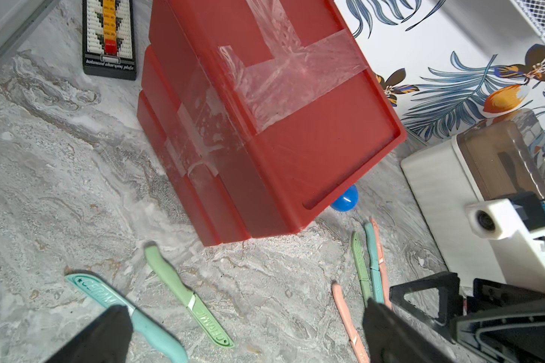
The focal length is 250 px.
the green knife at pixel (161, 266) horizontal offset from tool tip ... 11.2 cm left.
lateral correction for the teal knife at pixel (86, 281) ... Left.
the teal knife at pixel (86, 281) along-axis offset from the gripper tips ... 14.3 cm.
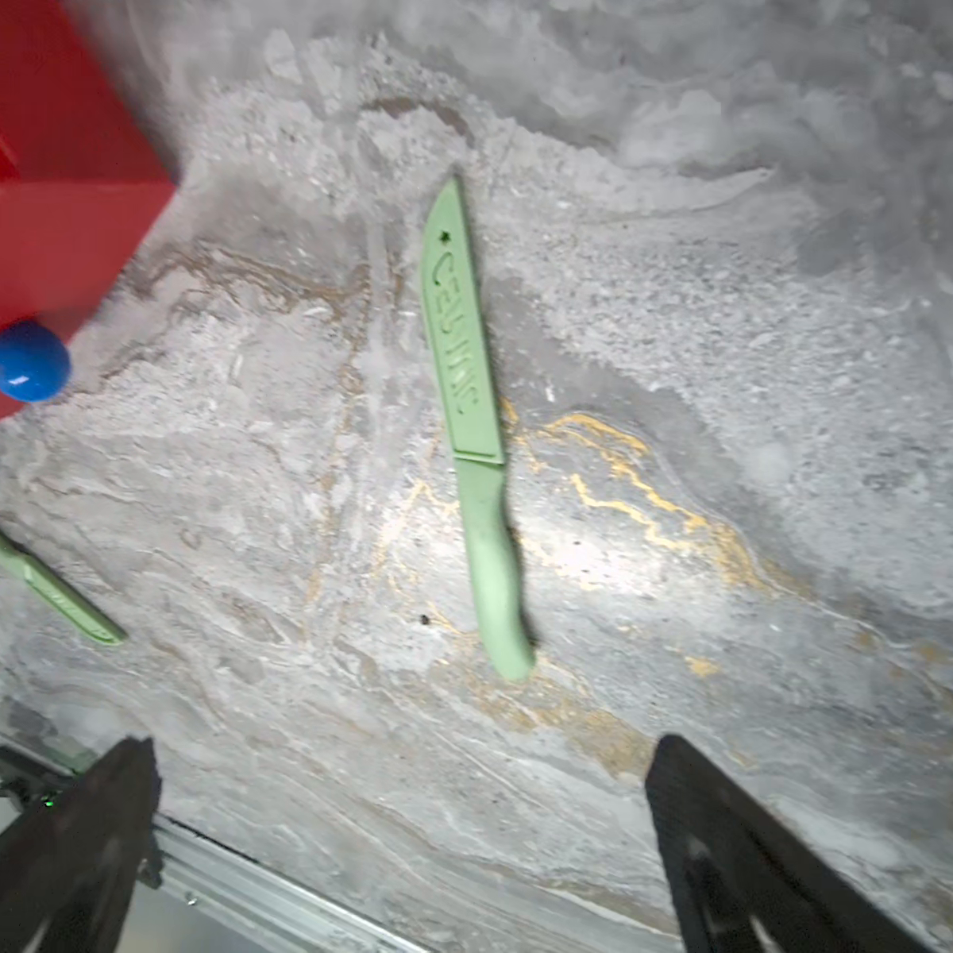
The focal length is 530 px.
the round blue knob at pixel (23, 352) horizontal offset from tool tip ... 15.6 cm left.
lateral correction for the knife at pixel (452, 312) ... Right.
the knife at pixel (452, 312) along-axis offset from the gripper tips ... 11.9 cm.
